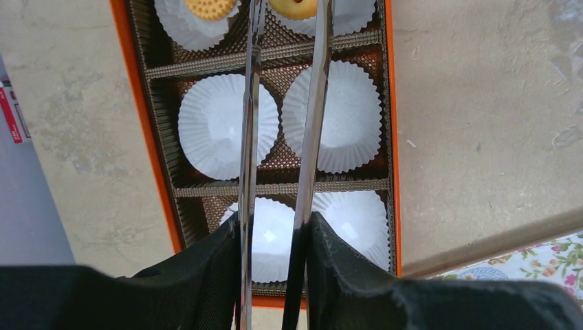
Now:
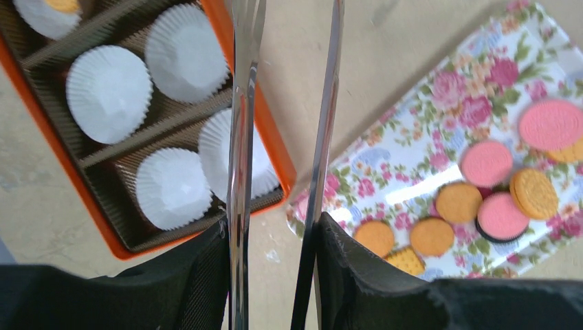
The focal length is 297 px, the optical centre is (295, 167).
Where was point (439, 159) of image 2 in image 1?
hidden
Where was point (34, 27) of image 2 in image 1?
[166, 28]
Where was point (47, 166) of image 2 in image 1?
[127, 163]
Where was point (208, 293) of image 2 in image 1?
on the gripper
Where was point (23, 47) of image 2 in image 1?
[151, 50]
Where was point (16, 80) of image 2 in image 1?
[137, 91]
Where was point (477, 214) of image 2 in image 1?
out of view
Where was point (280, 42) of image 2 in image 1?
[436, 128]
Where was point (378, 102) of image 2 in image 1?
[519, 224]
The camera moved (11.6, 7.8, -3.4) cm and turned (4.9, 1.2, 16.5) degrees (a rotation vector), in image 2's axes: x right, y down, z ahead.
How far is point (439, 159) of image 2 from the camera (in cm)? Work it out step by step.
Same point in image 1: hidden, so can't triangulate
Depth ≈ 28.9 cm
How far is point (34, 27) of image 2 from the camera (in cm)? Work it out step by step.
Same point in image 1: (166, 28)
Lens distortion: small
Without the rotation = (166, 28) rotated by (-4.9, -1.2, -16.5) degrees = (133, 98)
Parallax in x = 133 - 34 = 99 px
Pixels from centre = 133 - 295 = -162 px
Depth = (focal length × move right - pixels from centre × move ahead) / parallax = (297 × 11.6 - (-162) × (-3.4)) / 99 = (3445.2 - 550.8) / 99 = 2894.4 / 99 = 29.2 cm
